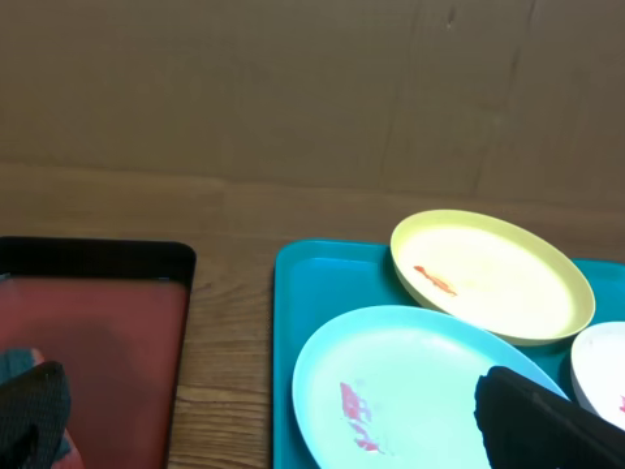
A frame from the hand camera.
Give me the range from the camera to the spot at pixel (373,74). It's 55.9 centimeters away.
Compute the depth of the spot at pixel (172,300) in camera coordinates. The camera is 35.7 centimeters from the spot at pixel (172,300).
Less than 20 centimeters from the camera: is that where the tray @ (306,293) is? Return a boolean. False
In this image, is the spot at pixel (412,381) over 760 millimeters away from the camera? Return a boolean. False
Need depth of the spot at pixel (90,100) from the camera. It's about 54.1 centimeters away.
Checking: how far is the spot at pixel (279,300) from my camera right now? It's 36.6 centimeters away.
